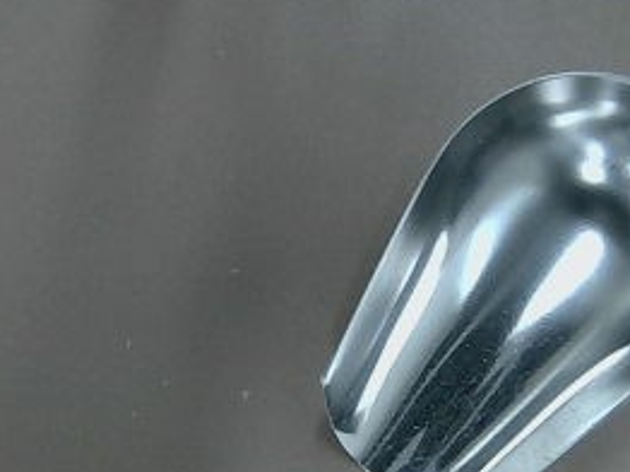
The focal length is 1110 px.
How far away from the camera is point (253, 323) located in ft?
1.24

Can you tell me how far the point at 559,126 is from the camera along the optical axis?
35.4 cm

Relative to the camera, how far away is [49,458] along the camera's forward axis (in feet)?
1.21

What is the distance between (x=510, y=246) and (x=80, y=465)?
0.525 ft

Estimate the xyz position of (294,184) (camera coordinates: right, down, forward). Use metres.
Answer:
(-0.007, -0.018, 0.389)

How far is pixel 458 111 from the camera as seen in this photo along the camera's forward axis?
39.4 cm

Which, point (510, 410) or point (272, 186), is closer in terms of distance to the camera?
point (510, 410)

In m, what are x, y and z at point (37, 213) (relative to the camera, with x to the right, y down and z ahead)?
(-0.096, -0.008, 0.386)

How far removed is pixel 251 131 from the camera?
15.45 inches

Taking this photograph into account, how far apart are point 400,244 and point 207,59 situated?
0.331ft

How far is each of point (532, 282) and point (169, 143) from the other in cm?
13.3

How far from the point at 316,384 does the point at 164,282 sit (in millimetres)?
63

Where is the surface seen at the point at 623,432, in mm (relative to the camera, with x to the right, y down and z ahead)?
(104, 66, 371)

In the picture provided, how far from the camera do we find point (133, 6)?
40.2cm

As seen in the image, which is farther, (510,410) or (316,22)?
(316,22)

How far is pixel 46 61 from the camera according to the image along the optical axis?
0.40 metres

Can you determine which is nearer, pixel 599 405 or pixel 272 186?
pixel 599 405

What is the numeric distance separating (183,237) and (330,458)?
9.1 centimetres

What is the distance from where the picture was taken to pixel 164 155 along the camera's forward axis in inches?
15.37

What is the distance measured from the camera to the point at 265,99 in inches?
15.53

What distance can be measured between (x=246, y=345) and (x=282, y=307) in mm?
18
